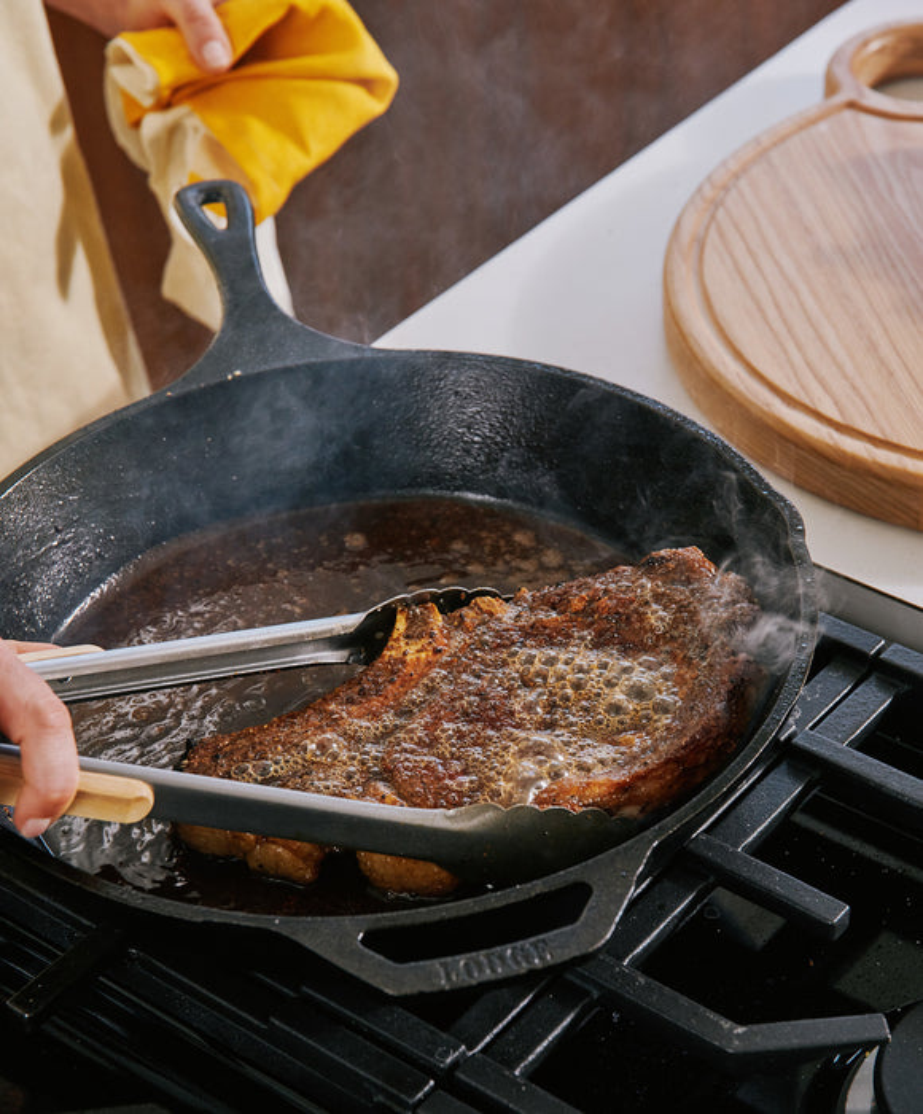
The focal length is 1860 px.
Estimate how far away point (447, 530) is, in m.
0.947
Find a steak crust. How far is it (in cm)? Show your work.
Position in the image: (519, 710)
Opposite edges: (180, 829), (758, 615)
Span in the image = sqrt((758 - 180)^2 + (829 - 615)^2) = 616 px
Actual span: about 26.0 cm
Distance = focal length * actual span / span in the image = 1860 * 26.0 / 616 = 78.5 cm
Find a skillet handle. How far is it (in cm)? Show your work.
Position in the image: (481, 931)
Opposite edges: (277, 931), (627, 899)
Span in the image = sqrt((627 - 277)^2 + (931 - 899)^2) = 351 px
Actual span: about 12.1 cm
Distance = focal length * actual span / span in the image = 1860 * 12.1 / 351 = 64.1 cm
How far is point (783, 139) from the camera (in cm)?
111.7
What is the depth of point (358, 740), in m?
0.784
